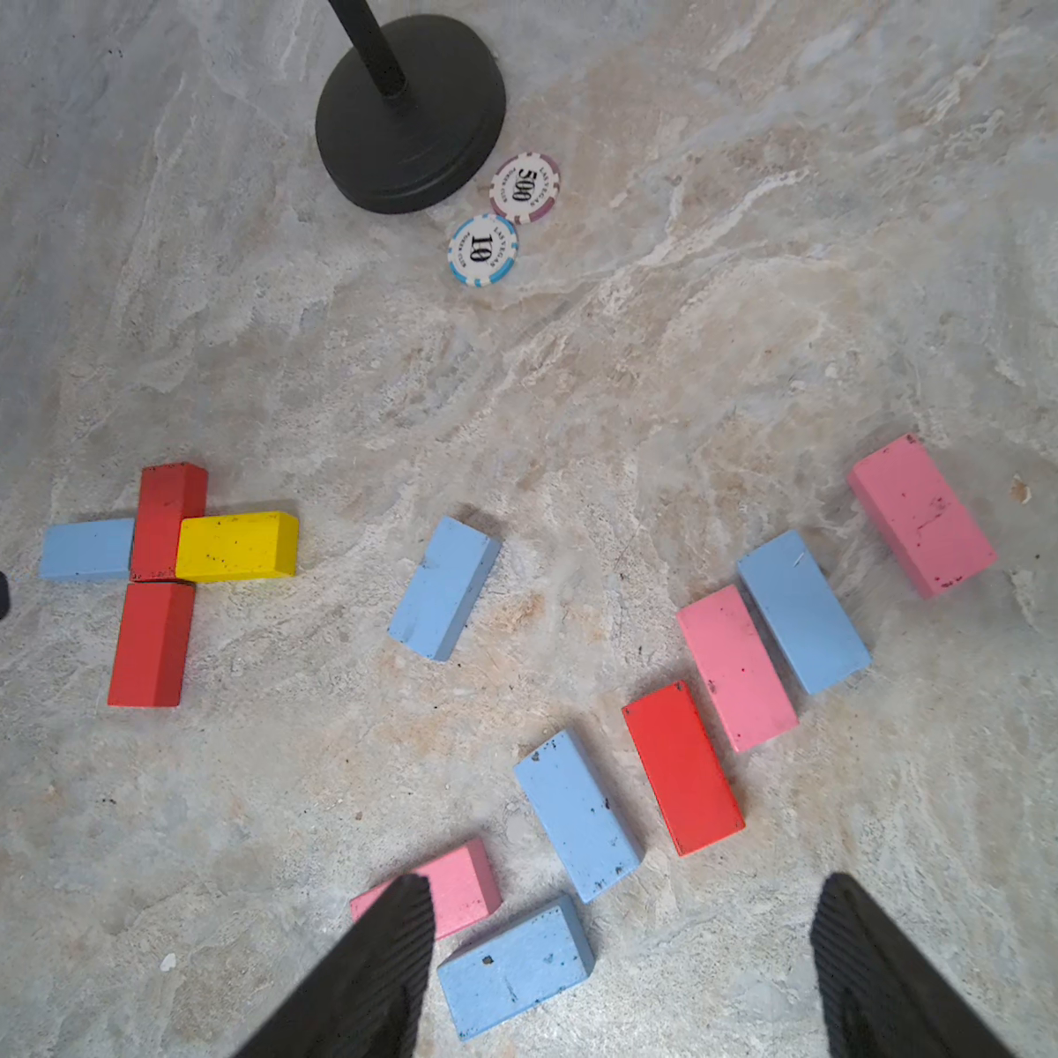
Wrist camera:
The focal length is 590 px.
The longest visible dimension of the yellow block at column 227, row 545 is 2.6 in.
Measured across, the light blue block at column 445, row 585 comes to 1.3 in.
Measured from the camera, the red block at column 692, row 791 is 9.6 in away.
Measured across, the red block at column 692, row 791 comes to 1.1 in.
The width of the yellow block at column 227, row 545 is 1.3 in.
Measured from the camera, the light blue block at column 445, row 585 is 11.1 in away.
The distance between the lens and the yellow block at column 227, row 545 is 12.2 in.
